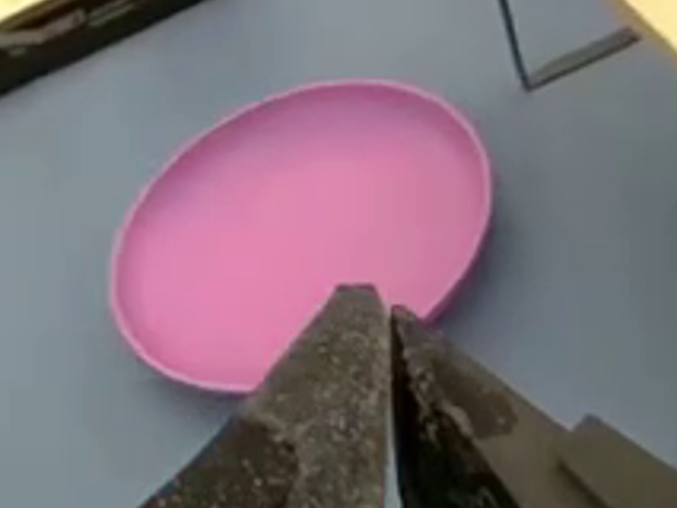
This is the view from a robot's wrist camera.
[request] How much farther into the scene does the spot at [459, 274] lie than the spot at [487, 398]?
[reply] It's 37.3 cm deeper.
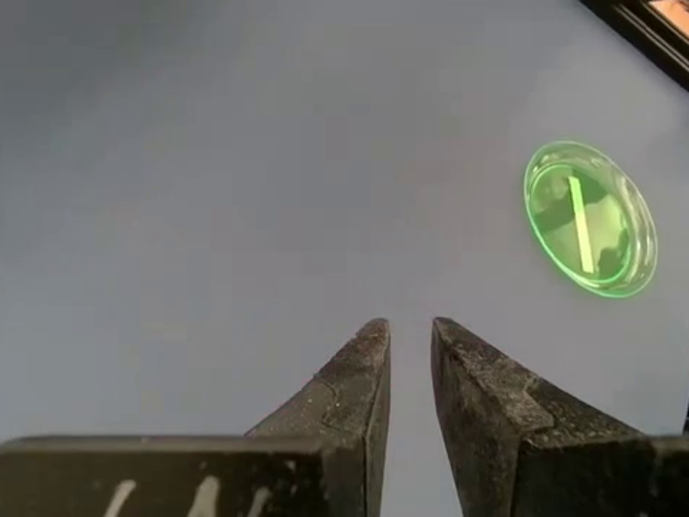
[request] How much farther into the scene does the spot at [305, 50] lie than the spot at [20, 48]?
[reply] It's 7.3 cm deeper.
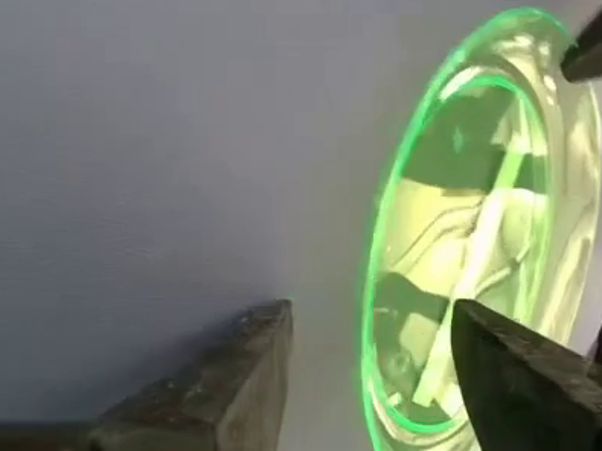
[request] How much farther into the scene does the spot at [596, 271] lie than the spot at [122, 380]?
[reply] It's 19.7 cm deeper.
